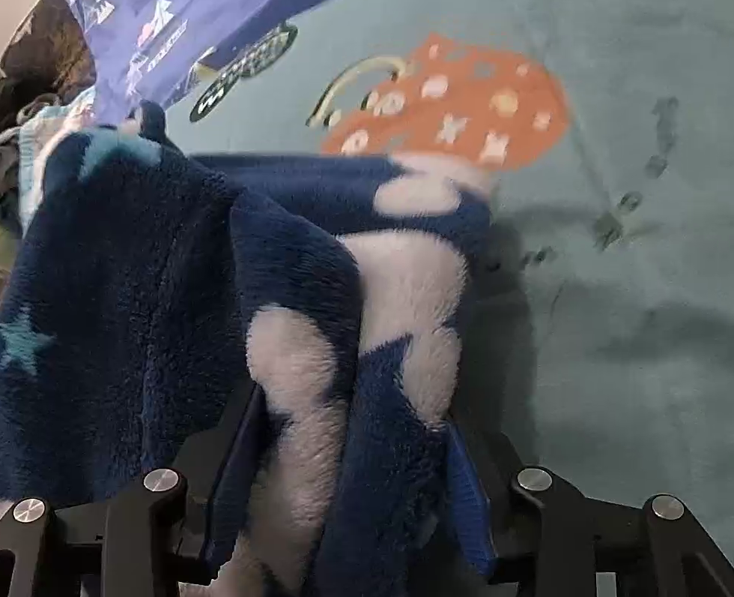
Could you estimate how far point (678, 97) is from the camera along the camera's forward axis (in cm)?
16.3

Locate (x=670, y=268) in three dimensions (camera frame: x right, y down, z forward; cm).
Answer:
(10.3, -0.9, 13.2)

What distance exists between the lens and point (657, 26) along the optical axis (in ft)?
0.617

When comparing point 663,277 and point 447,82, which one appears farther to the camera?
point 447,82

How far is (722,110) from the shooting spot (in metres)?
0.150

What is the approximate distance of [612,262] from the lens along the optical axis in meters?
0.142

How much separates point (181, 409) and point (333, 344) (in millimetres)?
49

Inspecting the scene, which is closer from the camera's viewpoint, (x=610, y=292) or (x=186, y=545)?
(x=186, y=545)

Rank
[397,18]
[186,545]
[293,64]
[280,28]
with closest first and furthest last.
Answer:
[186,545] → [397,18] → [293,64] → [280,28]

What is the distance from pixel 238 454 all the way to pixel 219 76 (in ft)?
1.546

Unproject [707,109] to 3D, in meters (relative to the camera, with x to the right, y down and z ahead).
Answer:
(0.156, -0.082, 0.154)

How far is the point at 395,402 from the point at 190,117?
427 millimetres

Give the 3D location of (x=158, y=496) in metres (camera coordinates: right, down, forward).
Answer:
(-0.037, 0.036, 0.072)

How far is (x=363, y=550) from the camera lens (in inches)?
3.63

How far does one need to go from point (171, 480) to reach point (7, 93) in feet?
5.137

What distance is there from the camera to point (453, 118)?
0.210 m

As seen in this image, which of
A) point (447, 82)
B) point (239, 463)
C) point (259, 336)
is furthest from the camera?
point (447, 82)

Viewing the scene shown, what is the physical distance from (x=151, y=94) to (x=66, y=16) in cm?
64.8

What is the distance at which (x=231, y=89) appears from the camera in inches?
15.66

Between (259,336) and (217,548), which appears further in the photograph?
(259,336)

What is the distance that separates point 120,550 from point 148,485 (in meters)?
0.017

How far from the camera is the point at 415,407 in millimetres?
103

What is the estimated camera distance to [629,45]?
188mm
